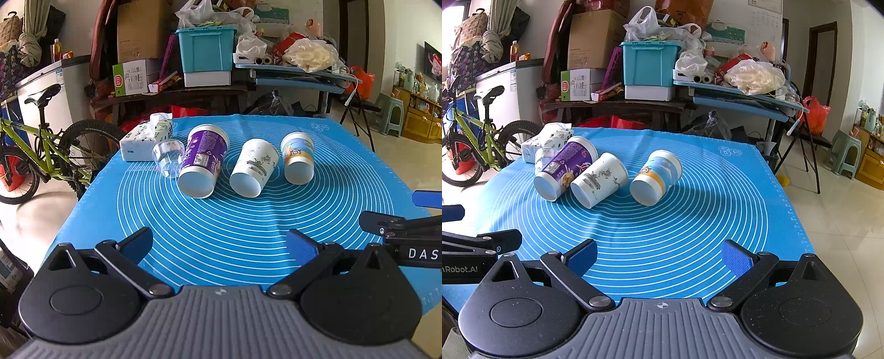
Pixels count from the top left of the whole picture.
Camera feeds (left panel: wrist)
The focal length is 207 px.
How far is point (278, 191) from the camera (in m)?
0.320
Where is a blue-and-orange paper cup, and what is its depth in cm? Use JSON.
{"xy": [298, 157], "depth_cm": 31.1}
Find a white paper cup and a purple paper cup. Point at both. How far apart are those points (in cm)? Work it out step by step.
White paper cup: at (253, 167), depth ≈ 28.5 cm
Purple paper cup: at (203, 163), depth ≈ 28.9 cm
Difference in the image plane ≈ 7.0 cm
Depth difference = 28.9 − 28.5 = 0.4 cm
Distance = √(difference in the image plane² + depth difference²) = √(7.0² + 0.4²) = 7.0 cm
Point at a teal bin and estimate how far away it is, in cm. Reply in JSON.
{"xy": [206, 52], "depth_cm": 93.7}
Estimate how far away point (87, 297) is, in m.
0.048
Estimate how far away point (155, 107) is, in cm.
128.3
